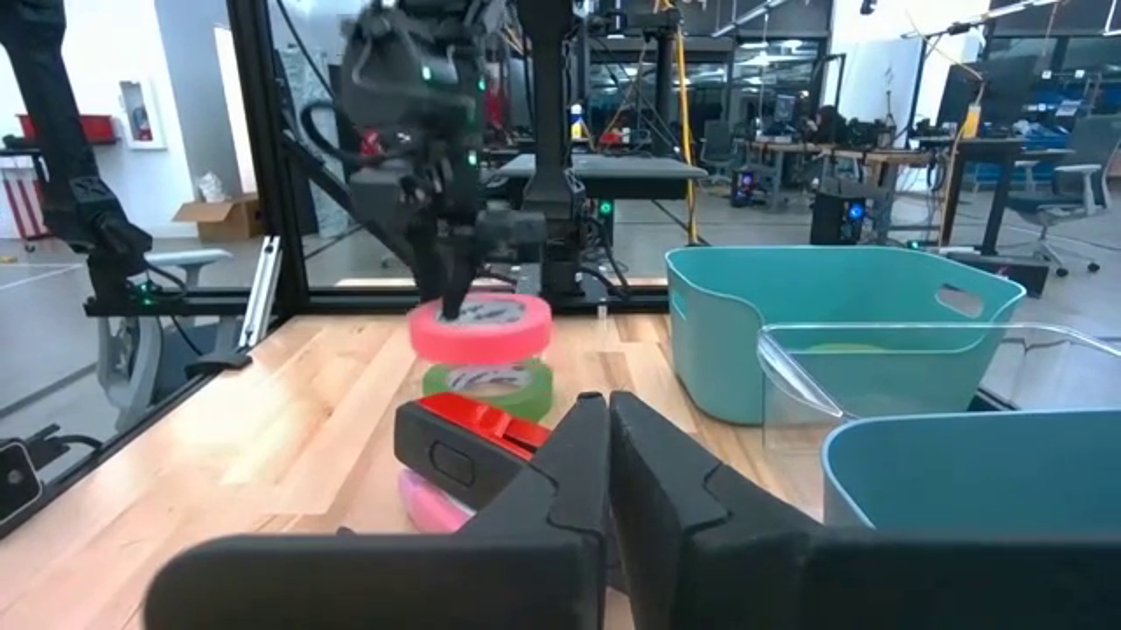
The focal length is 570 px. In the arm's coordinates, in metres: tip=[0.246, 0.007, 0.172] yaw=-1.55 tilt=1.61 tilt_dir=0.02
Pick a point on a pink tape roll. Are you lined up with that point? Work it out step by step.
Pink tape roll: pixel (500, 333)
Spot straight below the gripper: below the image
Offset right in the image ≈ -0.055 m
Offset up in the image ≈ 0.311 m
Image right, in the arm's axes = (cos(yaw), sin(yaw)) = (cos(-1.55), sin(-1.55)) = (0.021, -1.000)
Image up, in the arm's axes = (-sin(yaw), cos(yaw)) = (1.000, 0.021)
Move = offset right × image right + offset up × image up = -0.055 × (0.021, -1.000) + 0.311 × (1.000, 0.021) = (0.310, 0.062) m
New position = tip + move = (0.246, 0.007) + (0.310, 0.062) = (0.556, 0.069) m
Distance to move = √(0.310² + 0.062²) = 0.316 m
Lined up (within 0.02 m)? 0.316 ≥ 0.02, so no
